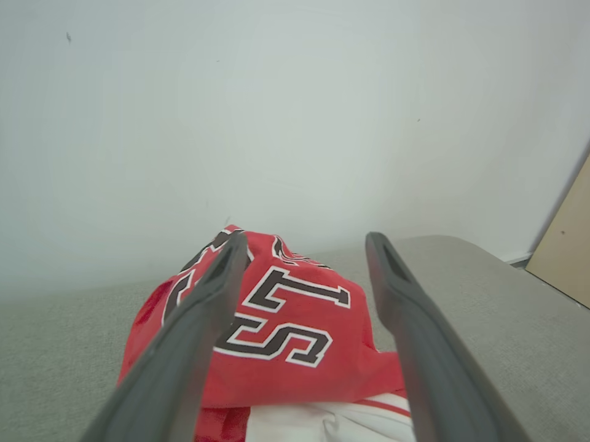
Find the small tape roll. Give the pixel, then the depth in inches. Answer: Not in this picture
